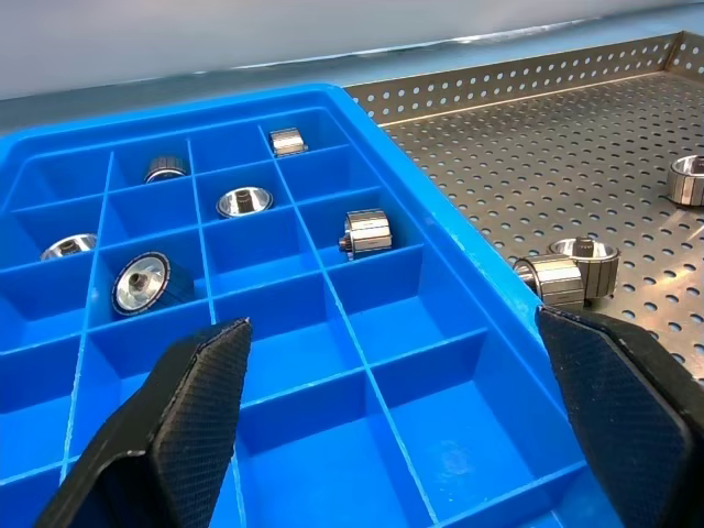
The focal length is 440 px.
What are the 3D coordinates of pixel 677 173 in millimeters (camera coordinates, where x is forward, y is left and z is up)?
(335, -246, 73)

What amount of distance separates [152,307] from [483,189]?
0.276 m

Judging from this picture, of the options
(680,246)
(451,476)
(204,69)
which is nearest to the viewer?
(451,476)

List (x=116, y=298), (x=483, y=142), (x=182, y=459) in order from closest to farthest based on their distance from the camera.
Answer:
(x=182, y=459) → (x=116, y=298) → (x=483, y=142)

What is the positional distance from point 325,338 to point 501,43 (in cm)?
60.4

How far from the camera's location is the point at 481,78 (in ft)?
1.563

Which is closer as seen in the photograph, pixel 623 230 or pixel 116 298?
pixel 116 298

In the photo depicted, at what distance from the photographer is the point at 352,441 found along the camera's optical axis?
0.189m

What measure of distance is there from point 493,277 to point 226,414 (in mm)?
130

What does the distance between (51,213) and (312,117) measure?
193 mm

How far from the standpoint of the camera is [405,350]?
225 mm

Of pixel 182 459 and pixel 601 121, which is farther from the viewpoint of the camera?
pixel 601 121

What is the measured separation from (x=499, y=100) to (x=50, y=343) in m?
0.487

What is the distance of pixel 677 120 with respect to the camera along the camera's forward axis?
45.4cm

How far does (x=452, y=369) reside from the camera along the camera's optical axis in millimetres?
197

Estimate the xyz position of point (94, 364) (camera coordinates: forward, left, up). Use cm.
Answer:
(18.6, 11.2, -4.2)

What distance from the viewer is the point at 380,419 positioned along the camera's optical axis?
0.173m

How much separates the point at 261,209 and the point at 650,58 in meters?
0.541

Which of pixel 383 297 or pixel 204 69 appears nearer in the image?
pixel 383 297

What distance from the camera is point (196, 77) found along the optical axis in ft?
1.912

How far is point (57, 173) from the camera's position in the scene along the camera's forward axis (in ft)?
0.962

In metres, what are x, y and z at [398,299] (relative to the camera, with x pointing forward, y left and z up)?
(0.249, -0.024, -0.018)

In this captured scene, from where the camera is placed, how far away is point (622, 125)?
44.9cm
